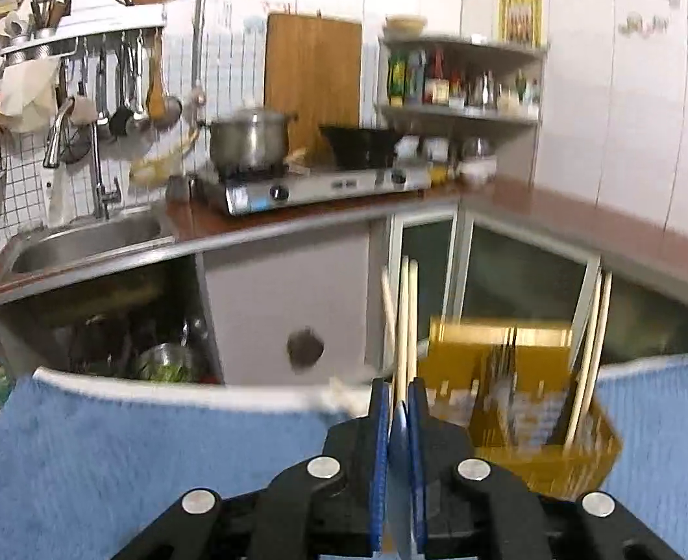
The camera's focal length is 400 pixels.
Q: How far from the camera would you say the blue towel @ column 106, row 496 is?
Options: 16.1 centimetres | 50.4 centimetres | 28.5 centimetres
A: 28.5 centimetres
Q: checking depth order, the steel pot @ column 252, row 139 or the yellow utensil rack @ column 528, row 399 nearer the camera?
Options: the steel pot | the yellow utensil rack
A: the yellow utensil rack
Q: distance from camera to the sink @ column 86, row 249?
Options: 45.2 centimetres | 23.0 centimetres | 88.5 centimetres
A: 88.5 centimetres
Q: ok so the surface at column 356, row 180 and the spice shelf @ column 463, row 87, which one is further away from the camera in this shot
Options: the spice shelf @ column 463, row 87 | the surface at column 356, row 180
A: the spice shelf @ column 463, row 87
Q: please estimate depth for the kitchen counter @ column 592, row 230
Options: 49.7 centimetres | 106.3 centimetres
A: 106.3 centimetres
